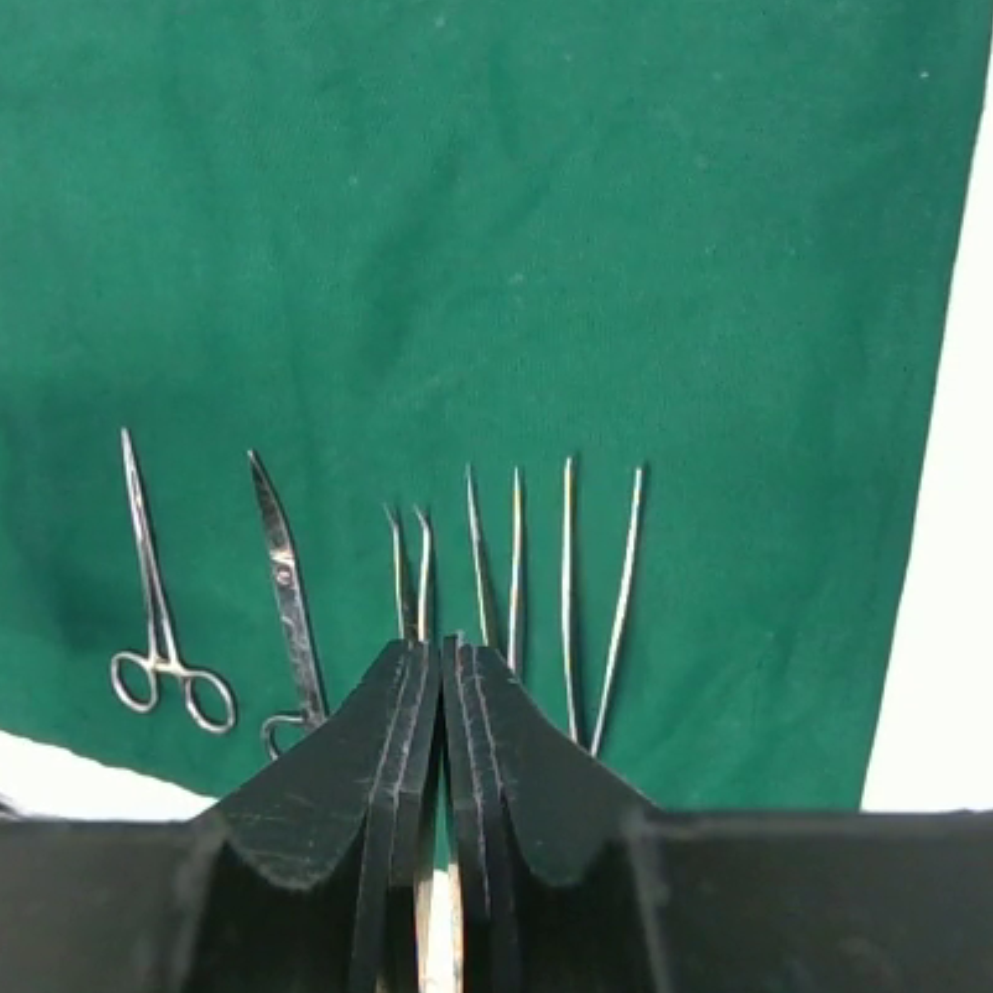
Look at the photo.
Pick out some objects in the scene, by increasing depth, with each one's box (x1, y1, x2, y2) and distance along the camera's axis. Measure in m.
- silver surgical scissors: [248, 451, 327, 760]; 0.346 m
- silver surgical scissors: [109, 428, 238, 735]; 0.391 m

